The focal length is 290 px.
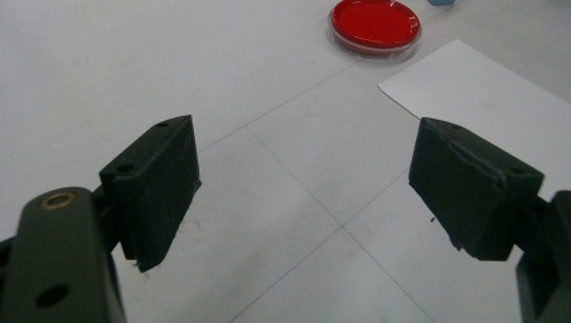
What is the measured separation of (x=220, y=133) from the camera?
0.639 ft

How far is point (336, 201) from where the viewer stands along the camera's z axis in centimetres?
16.9

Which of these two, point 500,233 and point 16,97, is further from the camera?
point 16,97

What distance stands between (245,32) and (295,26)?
0.046 meters

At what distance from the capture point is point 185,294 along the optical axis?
0.139 meters

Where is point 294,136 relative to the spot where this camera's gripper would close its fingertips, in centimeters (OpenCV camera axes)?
(0.1, -1.2, 8.8)

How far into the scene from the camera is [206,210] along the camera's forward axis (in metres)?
0.164

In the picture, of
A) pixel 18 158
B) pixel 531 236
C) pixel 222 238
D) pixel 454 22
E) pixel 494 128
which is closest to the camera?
pixel 531 236

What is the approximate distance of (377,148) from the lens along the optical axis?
0.628 feet

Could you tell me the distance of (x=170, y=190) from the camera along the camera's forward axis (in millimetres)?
88

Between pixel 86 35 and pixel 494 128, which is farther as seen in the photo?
pixel 86 35

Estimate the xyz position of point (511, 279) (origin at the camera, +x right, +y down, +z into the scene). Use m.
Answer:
(0.115, 0.060, 0.148)

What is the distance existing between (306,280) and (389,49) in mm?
189

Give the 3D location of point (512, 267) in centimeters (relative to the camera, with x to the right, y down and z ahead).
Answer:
(11.8, 5.5, 15.1)

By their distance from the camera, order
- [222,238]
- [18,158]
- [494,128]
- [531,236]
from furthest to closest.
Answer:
[494,128], [18,158], [222,238], [531,236]

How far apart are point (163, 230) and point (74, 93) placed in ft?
0.620

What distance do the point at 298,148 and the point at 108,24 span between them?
21.5 centimetres

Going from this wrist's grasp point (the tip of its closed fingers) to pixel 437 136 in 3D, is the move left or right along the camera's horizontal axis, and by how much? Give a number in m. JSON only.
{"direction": "right", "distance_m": 0.042}

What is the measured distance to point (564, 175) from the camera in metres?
0.184

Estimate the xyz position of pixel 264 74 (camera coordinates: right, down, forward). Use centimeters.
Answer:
(-1.6, -6.8, 22.9)

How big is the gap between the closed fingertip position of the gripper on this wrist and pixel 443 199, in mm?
50

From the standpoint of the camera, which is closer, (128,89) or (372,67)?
(128,89)

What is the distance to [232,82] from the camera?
22.3cm

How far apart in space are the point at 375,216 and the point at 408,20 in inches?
7.38

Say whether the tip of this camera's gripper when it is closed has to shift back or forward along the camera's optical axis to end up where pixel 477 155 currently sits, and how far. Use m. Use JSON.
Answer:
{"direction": "back", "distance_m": 0.032}

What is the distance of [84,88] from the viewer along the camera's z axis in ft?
0.704

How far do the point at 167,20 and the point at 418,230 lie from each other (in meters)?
0.269
